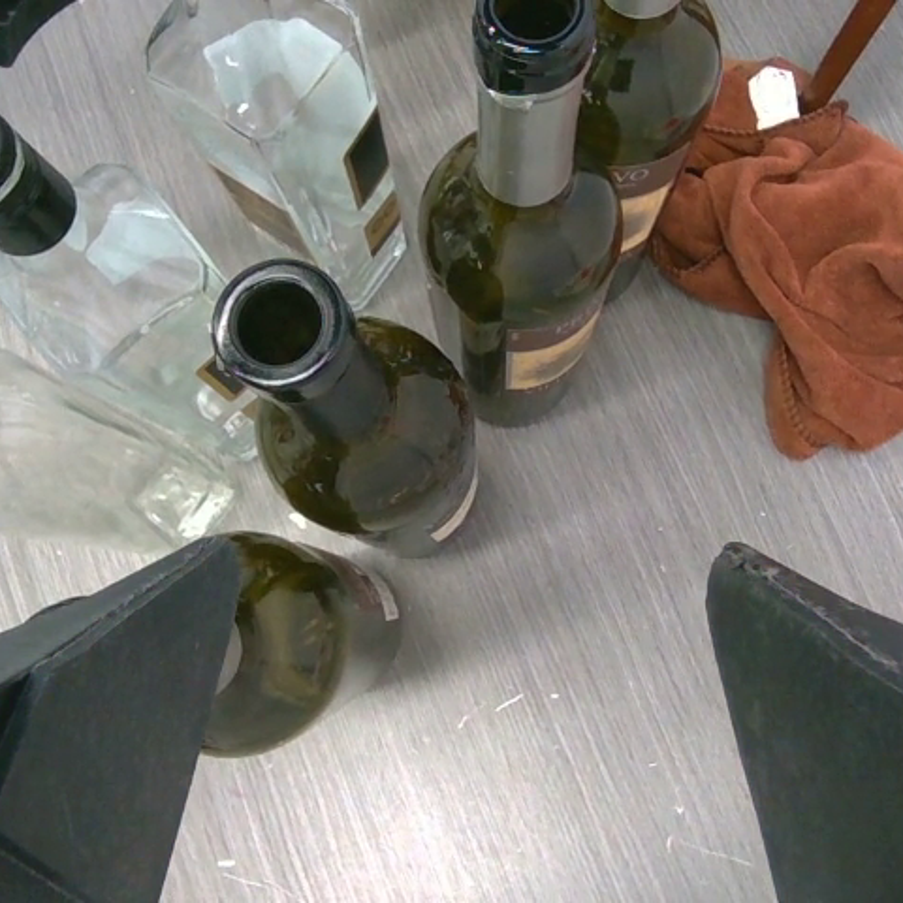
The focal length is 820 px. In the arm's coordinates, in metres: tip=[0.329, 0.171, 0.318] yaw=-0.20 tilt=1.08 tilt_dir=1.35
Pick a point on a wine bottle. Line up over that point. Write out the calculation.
Wine bottle: at (316, 638)
Going straight down, the gripper lands at: (457, 605)
Offset right in the image ≈ -0.046 m
Offset up in the image ≈ -0.015 m
Image right, in the arm's axes = (cos(yaw), sin(yaw)) = (cos(-0.20), sin(-0.20)) = (0.980, -0.199)
Image up, in the arm's axes = (-sin(yaw), cos(yaw)) = (0.199, 0.980)
Move = offset right × image right + offset up × image up = -0.046 × (0.980, -0.199) + (-0.015) × (0.199, 0.980) = (-0.048, -0.006) m
New position = tip + move = (0.329, 0.171) + (-0.048, -0.006) = (0.281, 0.165) m
Length of the move = √((-0.048)² + (-0.006)²) = 0.048 m
Lined up to begin with (within 0.02 m)? 0.048 ≥ 0.02, so no
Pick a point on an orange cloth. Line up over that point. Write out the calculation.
Orange cloth: at (815, 236)
Going straight down, the gripper lands at: (457, 605)
Offset right in the image ≈ 0.189 m
Offset up in the image ≈ 0.189 m
Image right, in the arm's axes = (cos(yaw), sin(yaw)) = (cos(-0.20), sin(-0.20)) = (0.980, -0.199)
Image up, in the arm's axes = (-sin(yaw), cos(yaw)) = (0.199, 0.980)
Move = offset right × image right + offset up × image up = 0.189 × (0.980, -0.199) + 0.189 × (0.199, 0.980) = (0.223, 0.148) m
New position = tip + move = (0.329, 0.171) + (0.223, 0.148) = (0.552, 0.319) m
Length of the move = √(0.223² + 0.148²) = 0.268 m
Lined up to begin with (within 0.02 m)? 0.268 ≥ 0.02, so no
